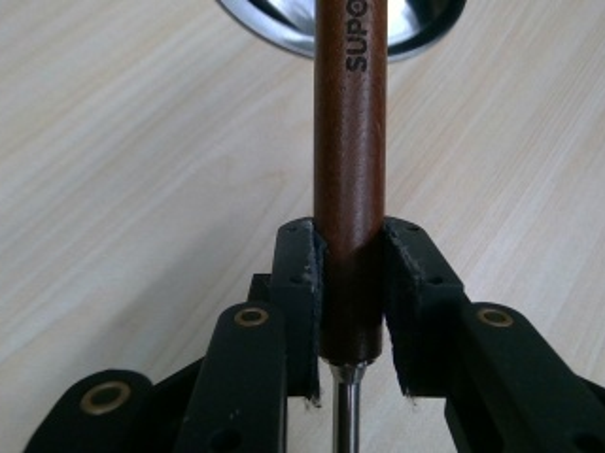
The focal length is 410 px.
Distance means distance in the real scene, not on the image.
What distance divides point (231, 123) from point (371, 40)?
0.314ft

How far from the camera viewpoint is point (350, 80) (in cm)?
9.2

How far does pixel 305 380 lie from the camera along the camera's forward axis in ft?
0.257

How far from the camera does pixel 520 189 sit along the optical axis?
0.618 feet

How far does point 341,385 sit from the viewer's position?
96mm

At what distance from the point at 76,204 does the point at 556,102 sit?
228 millimetres

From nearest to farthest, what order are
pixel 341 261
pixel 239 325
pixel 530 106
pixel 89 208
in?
1. pixel 239 325
2. pixel 341 261
3. pixel 89 208
4. pixel 530 106

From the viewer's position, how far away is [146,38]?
181 mm

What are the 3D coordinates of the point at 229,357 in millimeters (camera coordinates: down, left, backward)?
(20, 11, -62)

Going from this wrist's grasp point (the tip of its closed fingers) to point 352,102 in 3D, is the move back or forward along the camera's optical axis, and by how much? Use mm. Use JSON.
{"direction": "back", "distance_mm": 21}

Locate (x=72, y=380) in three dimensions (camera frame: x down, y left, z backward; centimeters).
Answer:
(5.3, 7.9, -14.2)

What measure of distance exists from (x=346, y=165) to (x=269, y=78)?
0.356ft

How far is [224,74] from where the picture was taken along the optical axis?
0.182 m

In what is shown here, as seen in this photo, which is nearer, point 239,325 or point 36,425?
point 239,325

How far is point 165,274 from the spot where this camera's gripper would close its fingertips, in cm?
7.7

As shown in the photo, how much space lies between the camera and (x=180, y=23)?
0.186 metres

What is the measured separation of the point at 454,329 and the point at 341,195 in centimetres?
3.8

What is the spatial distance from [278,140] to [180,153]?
41 mm

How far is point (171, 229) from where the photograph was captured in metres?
0.160

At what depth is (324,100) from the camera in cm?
9.5

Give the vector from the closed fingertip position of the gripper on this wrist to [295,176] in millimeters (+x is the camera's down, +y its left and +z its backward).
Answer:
(-29, 15, -61)

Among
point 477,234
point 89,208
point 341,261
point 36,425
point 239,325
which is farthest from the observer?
point 477,234

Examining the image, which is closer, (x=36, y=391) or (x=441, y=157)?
(x=36, y=391)

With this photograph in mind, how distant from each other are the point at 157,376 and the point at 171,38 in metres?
0.142

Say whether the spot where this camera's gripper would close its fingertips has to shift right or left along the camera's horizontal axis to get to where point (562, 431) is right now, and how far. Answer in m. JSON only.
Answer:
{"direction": "right", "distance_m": 0.018}

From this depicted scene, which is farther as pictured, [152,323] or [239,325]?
[152,323]

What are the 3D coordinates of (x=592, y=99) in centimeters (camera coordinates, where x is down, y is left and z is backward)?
(-6.7, -15.2, -21.0)
